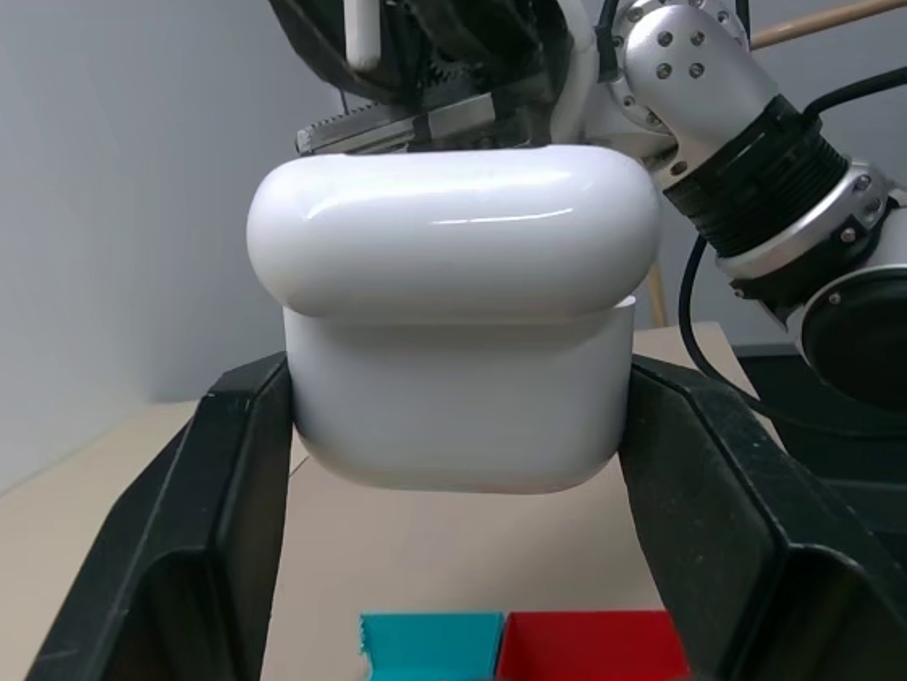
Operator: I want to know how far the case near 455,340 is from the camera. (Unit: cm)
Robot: 9
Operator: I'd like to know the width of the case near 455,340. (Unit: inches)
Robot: 2
